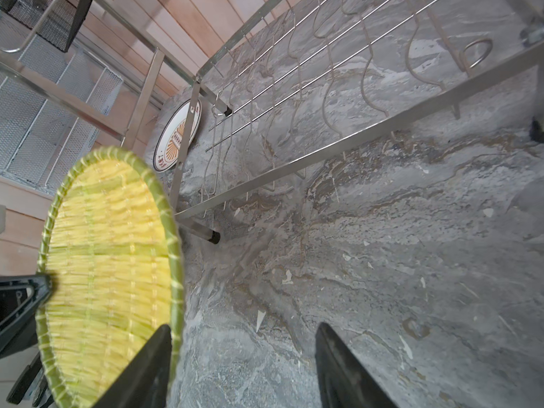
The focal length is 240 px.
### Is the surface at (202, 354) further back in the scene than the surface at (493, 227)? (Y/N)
Y.

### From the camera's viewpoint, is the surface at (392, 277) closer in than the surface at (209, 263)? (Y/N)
Y.

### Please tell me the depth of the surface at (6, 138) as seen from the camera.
Roughly 43.3 cm.

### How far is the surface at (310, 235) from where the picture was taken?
Roughly 24.5 cm.

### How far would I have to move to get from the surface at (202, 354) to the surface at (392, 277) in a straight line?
Roughly 21.8 cm.

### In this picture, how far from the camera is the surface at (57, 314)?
Roughly 17.4 cm.

